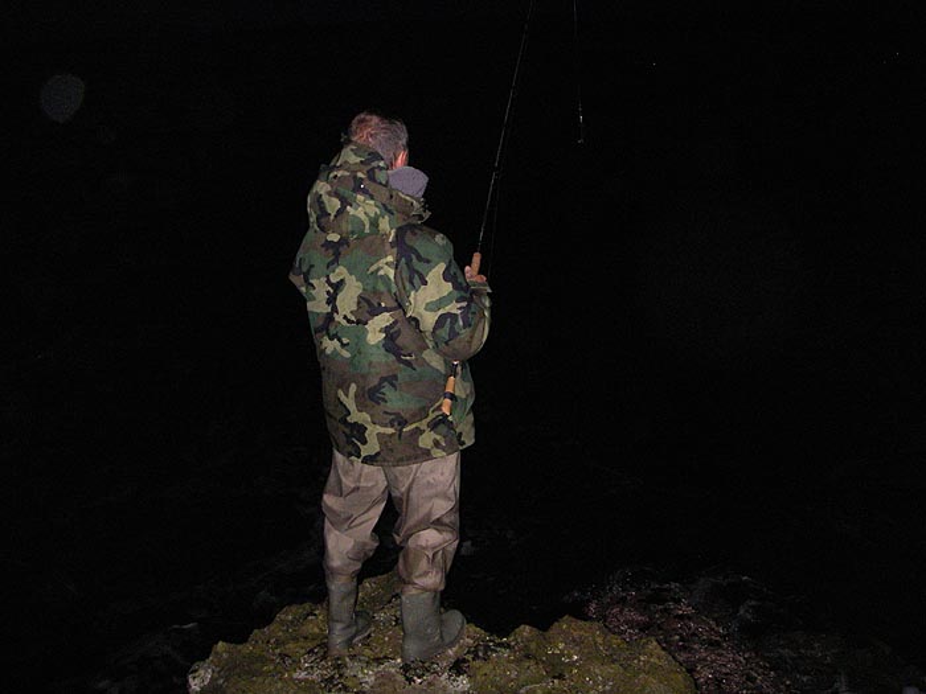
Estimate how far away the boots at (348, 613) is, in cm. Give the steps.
Edges: (339, 577), (339, 656)
Actual span ≈ 27.2 cm
Span in pixels = 656 - 577 = 79 px
Focal length ≈ 1020 px
Depth = focal length · actual span / span in pixels = 1020 · 27.2 / 79 = 351.2 cm
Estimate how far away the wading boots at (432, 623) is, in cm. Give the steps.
Edges: (429, 591), (429, 662)
Actual span ≈ 23.9 cm
Span in pixels = 662 - 591 = 71 px
Depth = focal length · actual span / span in pixels = 1020 · 23.9 / 71 = 343.4 cm
